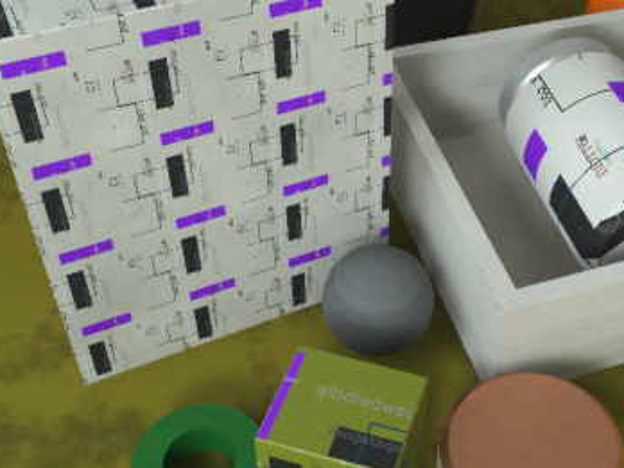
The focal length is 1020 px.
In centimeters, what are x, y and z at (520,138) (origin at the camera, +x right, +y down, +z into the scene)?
(11.4, -5.2, 55.0)

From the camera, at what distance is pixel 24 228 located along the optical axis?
608 mm

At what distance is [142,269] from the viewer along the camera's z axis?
491 mm

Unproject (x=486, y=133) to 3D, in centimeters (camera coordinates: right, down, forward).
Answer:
(11.2, -6.4, 64.7)

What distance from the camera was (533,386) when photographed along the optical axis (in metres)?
0.47

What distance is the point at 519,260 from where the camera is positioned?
57.1 cm

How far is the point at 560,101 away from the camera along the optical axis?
20.77 inches

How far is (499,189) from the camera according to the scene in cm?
61.1

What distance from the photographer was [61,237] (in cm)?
45.9

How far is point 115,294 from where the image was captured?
49.6cm

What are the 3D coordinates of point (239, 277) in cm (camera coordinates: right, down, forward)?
(-3.5, 2.1, 52.1)

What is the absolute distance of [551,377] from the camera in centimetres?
47.8
